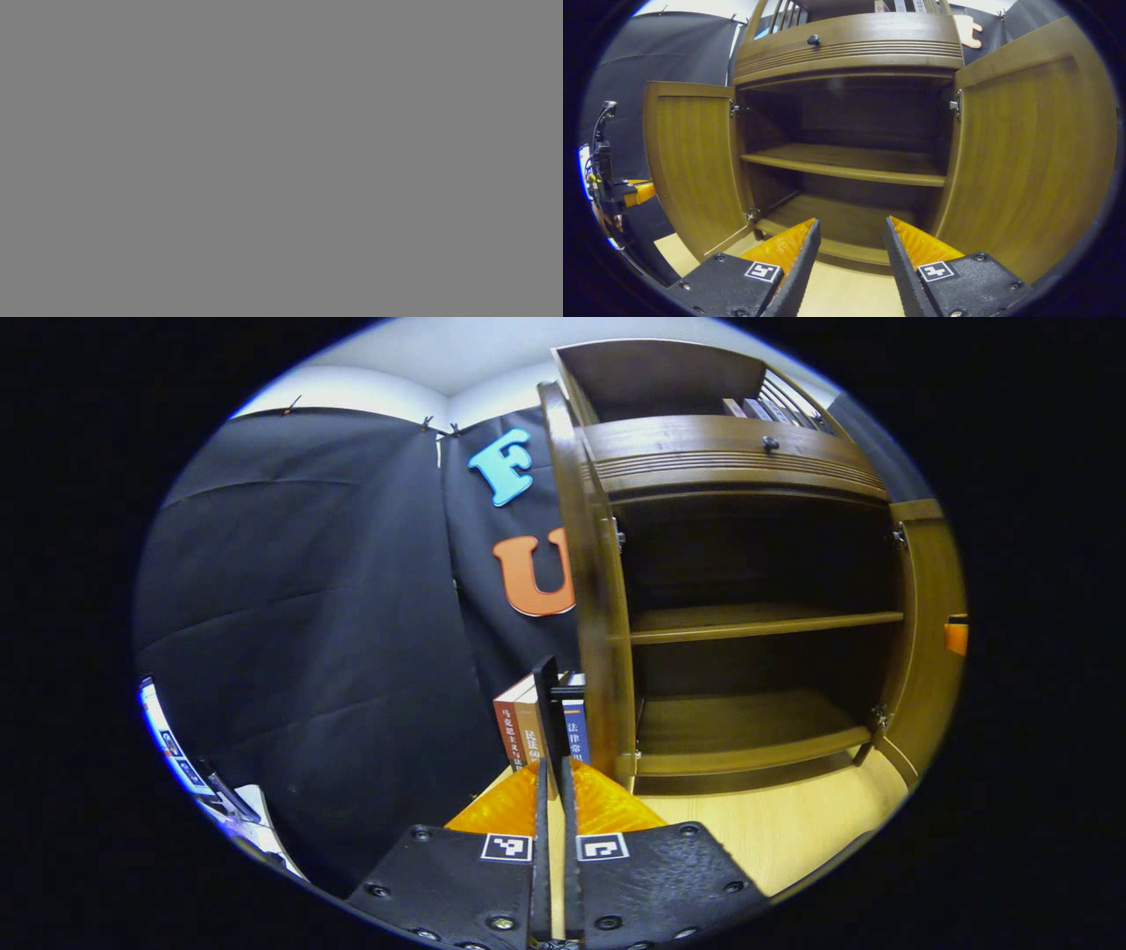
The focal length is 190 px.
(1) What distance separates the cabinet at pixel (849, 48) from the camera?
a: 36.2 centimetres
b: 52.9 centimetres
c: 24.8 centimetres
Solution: c
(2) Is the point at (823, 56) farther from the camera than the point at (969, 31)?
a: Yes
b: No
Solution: b
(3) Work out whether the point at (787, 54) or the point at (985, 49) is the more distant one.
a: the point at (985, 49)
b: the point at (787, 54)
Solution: a
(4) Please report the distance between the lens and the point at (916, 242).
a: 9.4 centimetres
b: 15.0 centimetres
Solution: a
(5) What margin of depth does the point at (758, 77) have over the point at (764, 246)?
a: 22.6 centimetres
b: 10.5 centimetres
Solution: a
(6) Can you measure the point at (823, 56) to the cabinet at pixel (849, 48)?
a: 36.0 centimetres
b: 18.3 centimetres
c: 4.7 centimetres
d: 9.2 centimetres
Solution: c
